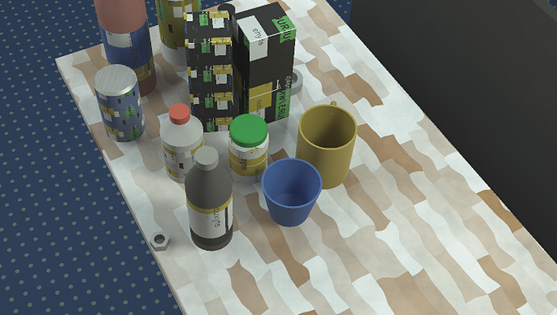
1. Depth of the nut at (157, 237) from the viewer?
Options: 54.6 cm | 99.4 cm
99.4 cm
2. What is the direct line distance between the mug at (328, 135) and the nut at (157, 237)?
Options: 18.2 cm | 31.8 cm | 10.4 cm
31.8 cm
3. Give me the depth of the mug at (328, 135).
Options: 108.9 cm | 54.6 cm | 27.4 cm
108.9 cm
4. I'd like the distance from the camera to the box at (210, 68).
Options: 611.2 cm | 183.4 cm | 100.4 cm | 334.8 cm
100.4 cm
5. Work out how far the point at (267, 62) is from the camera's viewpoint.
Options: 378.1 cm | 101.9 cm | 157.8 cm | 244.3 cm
101.9 cm
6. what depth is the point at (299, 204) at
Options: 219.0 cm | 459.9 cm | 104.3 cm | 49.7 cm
104.3 cm
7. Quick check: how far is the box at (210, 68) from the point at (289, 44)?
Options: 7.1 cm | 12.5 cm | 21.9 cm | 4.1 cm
12.5 cm
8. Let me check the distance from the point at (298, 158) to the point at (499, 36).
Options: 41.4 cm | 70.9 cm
41.4 cm
